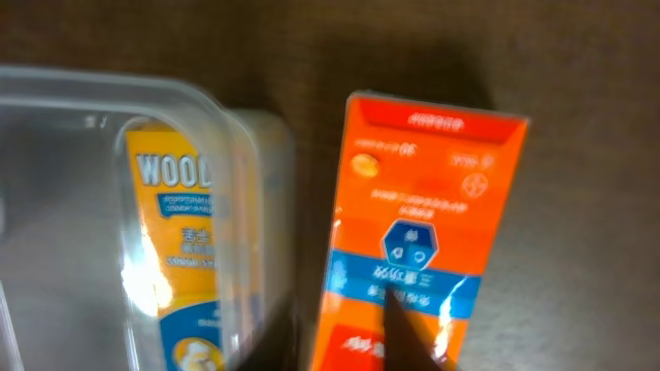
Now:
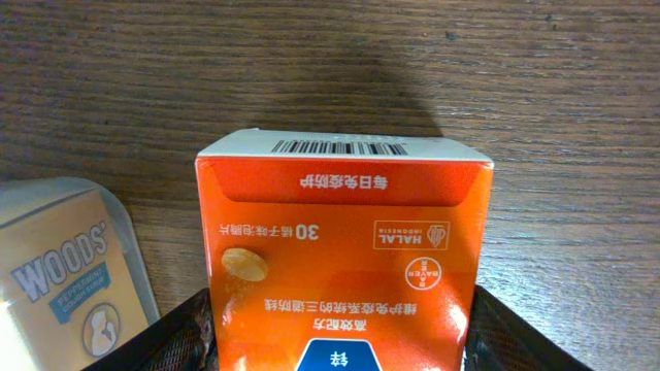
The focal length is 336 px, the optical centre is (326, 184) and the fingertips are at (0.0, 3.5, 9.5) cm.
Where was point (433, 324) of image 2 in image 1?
[477, 219]
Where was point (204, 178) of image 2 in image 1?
[351, 109]
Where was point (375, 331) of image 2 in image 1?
[439, 219]
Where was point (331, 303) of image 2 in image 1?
[414, 196]
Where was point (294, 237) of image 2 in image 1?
[399, 151]
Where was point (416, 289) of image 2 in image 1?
[469, 193]
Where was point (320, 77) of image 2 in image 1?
[420, 63]
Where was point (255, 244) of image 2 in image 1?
[374, 153]
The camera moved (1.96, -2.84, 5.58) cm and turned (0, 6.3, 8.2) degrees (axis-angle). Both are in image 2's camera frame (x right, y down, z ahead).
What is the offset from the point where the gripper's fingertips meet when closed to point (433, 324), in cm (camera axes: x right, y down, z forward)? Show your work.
In image 1: (477, 219)
Lens distortion: small
Corrected for the turn = (477, 219) rotated by (0, -6.3, -8.2) degrees = (438, 199)
Disparity in y = 199 − 324 = -125 px
Pixels from centre = 199 − 184 = 15 px
Depth = (focal length × move down − pixels from centre × move ahead) ÷ disparity = (336 × (-2.84) − 15 × 5.58) ÷ (-125) = (-954.24 − 83.7) ÷ (-125) = -1037.94 ÷ (-125) = 8.3 cm
Right of the camera = (x − centre x) × depth ÷ focal length = (433 − 326) × 8.3 ÷ 336 = 2.6 cm
Down from the camera = (y − centre y) × depth ÷ focal length = (324 − 184) × 8.3 ÷ 336 = 3.5 cm
Offset = (right, down, depth) − fingertips = (2.6, 3.5, 8.3) − (0.0, 3.5, 9.5) = (2.6, 0.0, -1.2) cm
Between the fingers? maybe
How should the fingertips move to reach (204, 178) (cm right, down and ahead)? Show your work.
In image 1: (351, 109)
Lens distortion: small
Corrected for the turn = (351, 109) rotated by (0, -6.3, -8.2) degrees = (303, 109)
Disparity in x = 303 − 204 = 99 px
Pixels from centre = 303 − 326 = -23 px
Depth = (focal length × move right − pixels from centre × move ahead) ÷ disparity = (336 × 1.96 − (-23) × 5.58) ÷ 99 = (658.56 − (-128.34)) ÷ 99 = 786.9 ÷ 99 = 7.9 cm
Right of the camera = (x − centre x) × depth ÷ focal length = (204 − 326) × 7.9 ÷ 336 = -2.9 cm
Down from the camera = (y − centre y) × depth ÷ focal length = (178 − 184) × 7.9 ÷ 336 = -0.1 cm
Offset = (right, down, depth) − fingertips = (-2.9, -0.1, 7.9) − (0.0, 3.5, 9.5) = (-2.9, -3.6, -1.6) cm
Between the fingers? no
